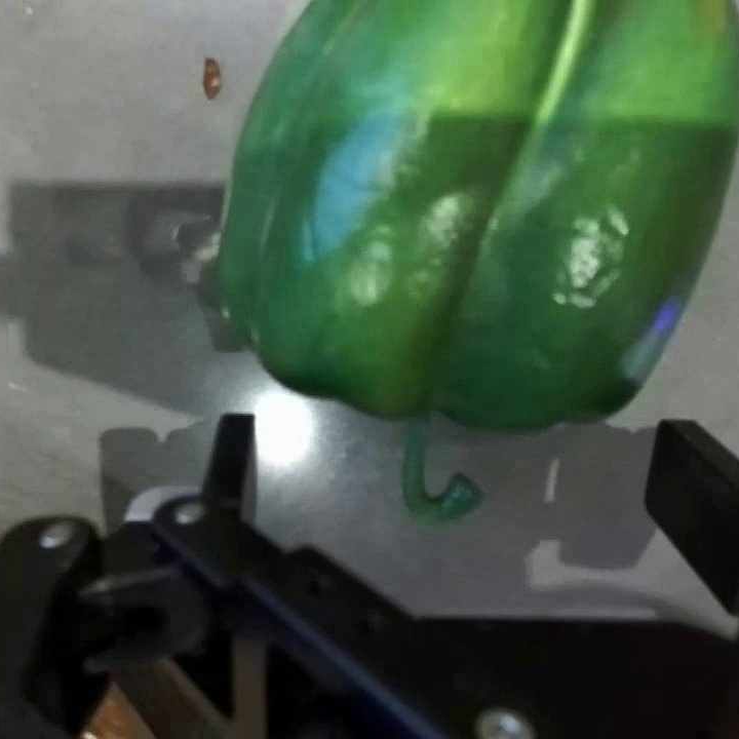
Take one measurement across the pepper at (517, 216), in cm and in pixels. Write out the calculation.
Actual size ≈ 8.1 cm
Opposite edges: (224, 216), (720, 216)
Size in the image = 720 - 224 = 496 px
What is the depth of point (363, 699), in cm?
7.6
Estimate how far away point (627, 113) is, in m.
0.105
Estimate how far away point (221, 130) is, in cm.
17.1
